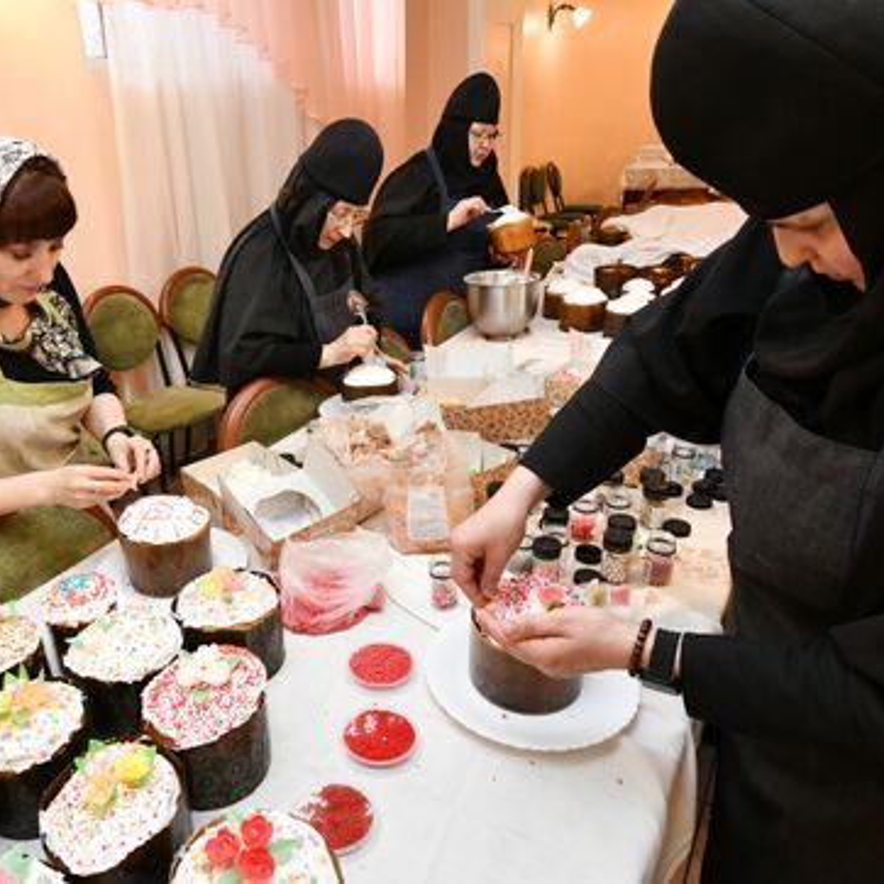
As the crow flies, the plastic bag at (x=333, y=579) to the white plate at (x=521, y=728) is thirty-five centimetres.
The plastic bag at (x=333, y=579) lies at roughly one hundred twenty-nine centimetres from the camera.
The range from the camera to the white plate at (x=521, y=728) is one hundred five centimetres.
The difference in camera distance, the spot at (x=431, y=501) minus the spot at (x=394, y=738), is thirty-three centimetres.
